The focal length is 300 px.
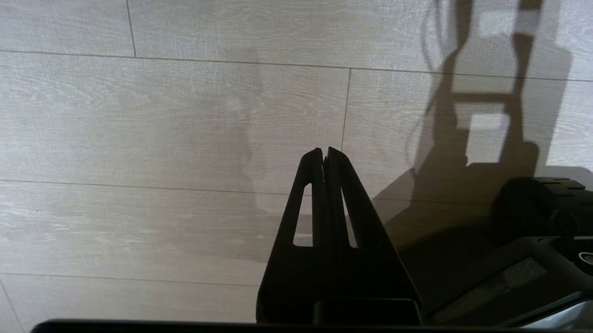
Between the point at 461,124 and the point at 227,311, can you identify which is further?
the point at 227,311

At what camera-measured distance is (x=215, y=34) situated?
1.262 ft

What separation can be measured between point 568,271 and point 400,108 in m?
0.252

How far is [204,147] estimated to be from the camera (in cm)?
44.8

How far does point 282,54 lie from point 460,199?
13.64 inches

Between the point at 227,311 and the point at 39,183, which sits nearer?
the point at 39,183

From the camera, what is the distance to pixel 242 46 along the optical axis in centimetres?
39.0

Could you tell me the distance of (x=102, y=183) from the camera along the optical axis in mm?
480

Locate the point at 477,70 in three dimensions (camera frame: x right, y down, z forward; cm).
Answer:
(23.4, -12.8, 39.5)

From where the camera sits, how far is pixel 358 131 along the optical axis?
432 mm

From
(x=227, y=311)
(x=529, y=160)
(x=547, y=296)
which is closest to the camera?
(x=547, y=296)

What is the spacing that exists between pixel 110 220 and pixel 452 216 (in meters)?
0.567

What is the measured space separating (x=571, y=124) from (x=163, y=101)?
570 millimetres

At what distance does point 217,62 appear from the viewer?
1.307 feet

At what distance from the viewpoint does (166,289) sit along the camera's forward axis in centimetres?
57.1

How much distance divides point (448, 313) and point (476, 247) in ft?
0.584

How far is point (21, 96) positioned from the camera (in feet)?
1.395

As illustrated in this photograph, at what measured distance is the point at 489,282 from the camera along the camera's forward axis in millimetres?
298

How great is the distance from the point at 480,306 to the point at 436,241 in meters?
0.213

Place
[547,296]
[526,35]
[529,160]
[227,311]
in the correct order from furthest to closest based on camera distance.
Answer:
1. [227,311]
2. [529,160]
3. [526,35]
4. [547,296]

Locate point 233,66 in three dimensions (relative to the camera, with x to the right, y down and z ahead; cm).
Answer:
(-8.6, -13.6, 40.0)

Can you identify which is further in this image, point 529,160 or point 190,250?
point 190,250

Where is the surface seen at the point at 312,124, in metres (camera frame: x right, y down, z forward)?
(0.019, -0.063, 0.430)
